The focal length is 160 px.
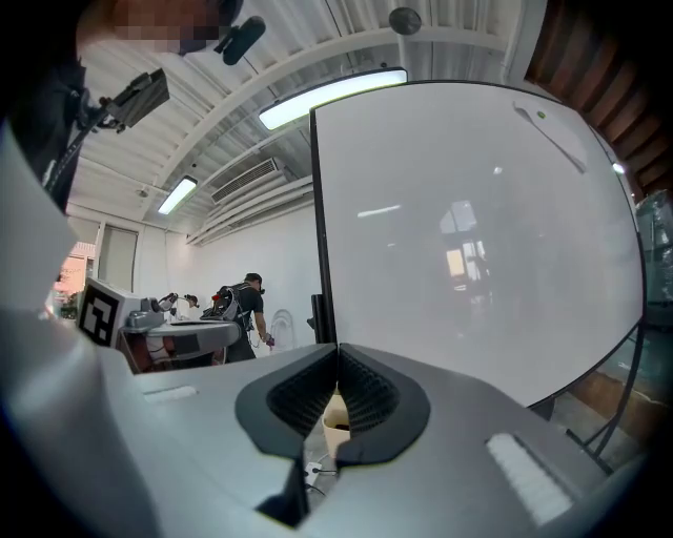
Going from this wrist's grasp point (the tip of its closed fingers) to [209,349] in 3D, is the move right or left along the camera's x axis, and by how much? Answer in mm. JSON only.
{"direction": "left", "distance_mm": 137}

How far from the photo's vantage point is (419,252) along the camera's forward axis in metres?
0.254

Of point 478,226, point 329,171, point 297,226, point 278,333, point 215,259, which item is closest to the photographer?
point 478,226

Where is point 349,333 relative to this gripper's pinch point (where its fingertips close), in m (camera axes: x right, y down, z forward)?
(0.026, 0.071, 0.167)

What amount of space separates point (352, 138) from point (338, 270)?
0.314 m

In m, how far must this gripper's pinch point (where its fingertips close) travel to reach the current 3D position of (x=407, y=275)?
0.196

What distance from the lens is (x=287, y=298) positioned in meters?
2.305

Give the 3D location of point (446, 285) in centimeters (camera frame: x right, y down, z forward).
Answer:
(17.8, 3.3, 23.5)

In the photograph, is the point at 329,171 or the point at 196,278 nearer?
the point at 329,171

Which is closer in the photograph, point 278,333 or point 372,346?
point 372,346

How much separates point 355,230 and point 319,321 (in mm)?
182

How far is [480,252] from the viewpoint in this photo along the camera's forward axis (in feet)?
0.723

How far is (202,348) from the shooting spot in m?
0.127

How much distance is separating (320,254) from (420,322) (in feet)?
0.717

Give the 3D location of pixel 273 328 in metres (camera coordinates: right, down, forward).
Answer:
(-0.971, 0.937, 2.168)

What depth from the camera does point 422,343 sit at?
0.774ft

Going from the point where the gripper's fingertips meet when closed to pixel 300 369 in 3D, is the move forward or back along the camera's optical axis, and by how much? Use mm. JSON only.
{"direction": "back", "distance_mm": 40}

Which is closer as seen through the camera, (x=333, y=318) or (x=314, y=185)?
(x=333, y=318)

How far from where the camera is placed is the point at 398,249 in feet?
0.868

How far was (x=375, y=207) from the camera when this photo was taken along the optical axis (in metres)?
0.284

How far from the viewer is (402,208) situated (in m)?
0.269

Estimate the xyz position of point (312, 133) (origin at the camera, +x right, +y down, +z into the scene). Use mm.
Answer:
(-72, -359, 357)

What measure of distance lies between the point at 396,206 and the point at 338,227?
0.117 meters

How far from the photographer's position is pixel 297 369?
0.067 metres

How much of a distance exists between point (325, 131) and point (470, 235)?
1.361 ft

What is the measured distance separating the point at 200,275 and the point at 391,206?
4.522 m

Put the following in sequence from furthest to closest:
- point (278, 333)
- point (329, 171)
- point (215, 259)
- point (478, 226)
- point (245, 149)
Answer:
point (215, 259)
point (278, 333)
point (245, 149)
point (329, 171)
point (478, 226)
